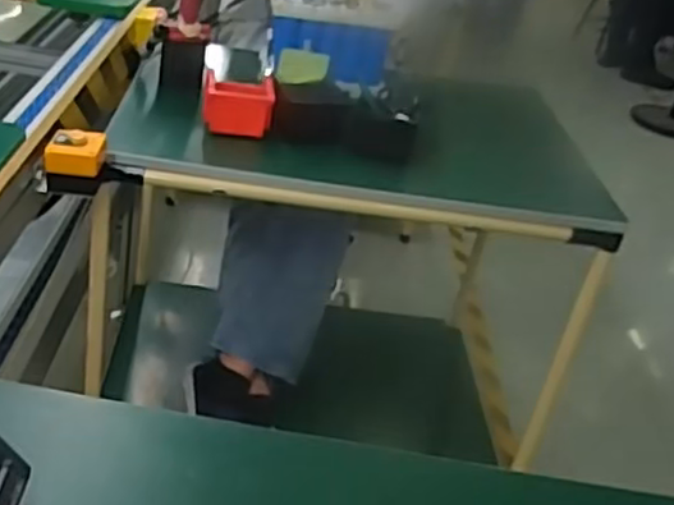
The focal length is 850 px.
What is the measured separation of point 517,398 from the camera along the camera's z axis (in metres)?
1.973

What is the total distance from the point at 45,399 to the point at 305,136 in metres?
0.756

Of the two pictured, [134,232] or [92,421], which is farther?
[134,232]

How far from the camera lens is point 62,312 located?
141.0 centimetres

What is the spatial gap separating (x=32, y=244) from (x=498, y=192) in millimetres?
836

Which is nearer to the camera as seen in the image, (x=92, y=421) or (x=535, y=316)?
(x=92, y=421)

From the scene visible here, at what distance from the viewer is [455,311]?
7.250 ft

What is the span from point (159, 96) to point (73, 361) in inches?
19.53

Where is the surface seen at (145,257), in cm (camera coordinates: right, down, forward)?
(-45.3, 1.1, 193.9)

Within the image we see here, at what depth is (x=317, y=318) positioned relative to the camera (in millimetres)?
1694

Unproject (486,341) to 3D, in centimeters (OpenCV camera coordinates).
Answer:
(35.0, 21.7, 213.7)

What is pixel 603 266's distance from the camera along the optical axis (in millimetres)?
1362

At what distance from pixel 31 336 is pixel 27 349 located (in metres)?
0.025

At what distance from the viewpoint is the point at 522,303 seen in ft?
6.382

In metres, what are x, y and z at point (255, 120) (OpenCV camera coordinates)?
(-0.136, -0.212, 1.358)

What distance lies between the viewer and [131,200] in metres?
1.888

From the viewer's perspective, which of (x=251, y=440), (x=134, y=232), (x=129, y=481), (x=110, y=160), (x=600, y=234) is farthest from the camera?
(x=134, y=232)

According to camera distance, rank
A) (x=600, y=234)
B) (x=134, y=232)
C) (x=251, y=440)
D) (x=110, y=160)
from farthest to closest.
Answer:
(x=134, y=232), (x=600, y=234), (x=110, y=160), (x=251, y=440)

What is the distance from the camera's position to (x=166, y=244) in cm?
241.1

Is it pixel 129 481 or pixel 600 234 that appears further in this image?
pixel 600 234

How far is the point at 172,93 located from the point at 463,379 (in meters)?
0.803

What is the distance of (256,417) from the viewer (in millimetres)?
1618

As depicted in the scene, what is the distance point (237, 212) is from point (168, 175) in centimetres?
51.1
